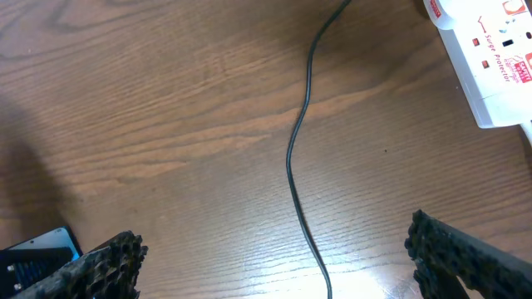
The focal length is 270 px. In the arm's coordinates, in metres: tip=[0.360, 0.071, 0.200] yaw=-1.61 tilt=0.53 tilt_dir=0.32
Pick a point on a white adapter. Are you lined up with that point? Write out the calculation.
White adapter: pixel (485, 26)
Going straight down, the gripper lands at: (302, 192)
Offset right in the image ≈ 0.167 m
Offset up in the image ≈ 0.156 m
Image right, in the arm's axes = (cos(yaw), sin(yaw)) = (cos(-1.61), sin(-1.61)) = (-0.039, -0.999)
Image up, in the arm's axes = (-sin(yaw), cos(yaw)) = (0.999, -0.039)
Move = offset right * image right + offset up * image up = 0.167 * (-0.039, -0.999) + 0.156 * (0.999, -0.039) = (0.149, -0.173) m
Goal = tip + move = (0.360, 0.071) + (0.149, -0.173) = (0.509, -0.102) m
Distance to move = sqrt(0.149^2 + (-0.173)^2) = 0.228 m
Lined up (within 0.02 m)? 0.228 >= 0.02, so no
